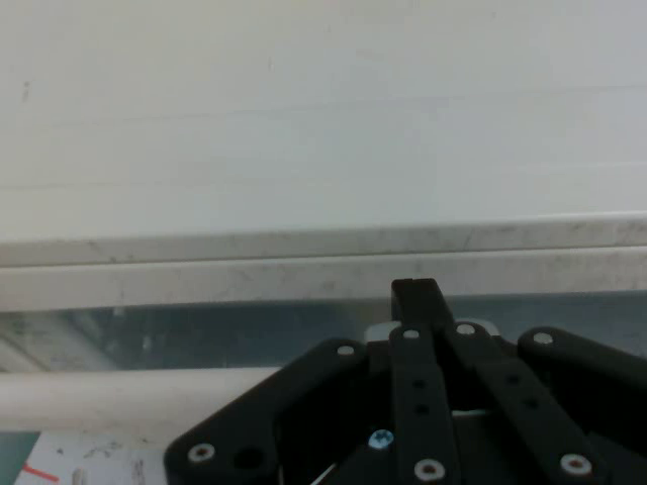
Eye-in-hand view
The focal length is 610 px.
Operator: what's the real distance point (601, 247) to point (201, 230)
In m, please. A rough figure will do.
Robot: I get 0.13 m.
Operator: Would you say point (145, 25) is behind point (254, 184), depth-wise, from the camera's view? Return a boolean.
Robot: True
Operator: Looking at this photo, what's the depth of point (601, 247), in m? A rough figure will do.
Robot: Depth: 0.21 m.
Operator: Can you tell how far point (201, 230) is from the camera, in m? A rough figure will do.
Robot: Point (201, 230) sits about 0.21 m away.
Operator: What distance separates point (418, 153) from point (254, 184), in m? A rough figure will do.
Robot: Roughly 0.06 m in a straight line.
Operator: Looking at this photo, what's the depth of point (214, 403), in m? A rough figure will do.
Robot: Somewhere near 0.20 m.
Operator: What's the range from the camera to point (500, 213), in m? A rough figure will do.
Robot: The depth is 0.20 m.
